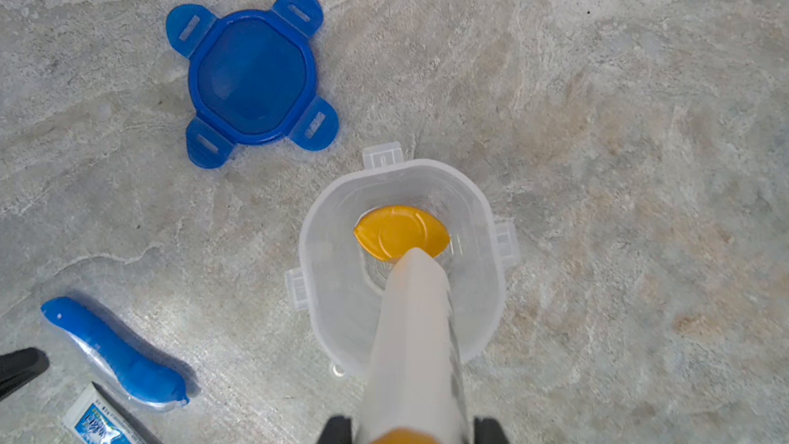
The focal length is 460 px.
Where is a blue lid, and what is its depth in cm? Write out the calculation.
Location: (258, 103)
Opposite edges: (242, 11), (265, 142)
Apparent size = √((265 - 242)² + (142 - 11)²) = 133 px
Physical size ≈ 8.6 cm
Depth = focal length × physical size / apparent size = 460 × 8.6 / 133 = 29.7 cm
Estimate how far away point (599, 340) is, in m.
0.318
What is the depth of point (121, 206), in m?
0.314
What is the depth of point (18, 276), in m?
0.309
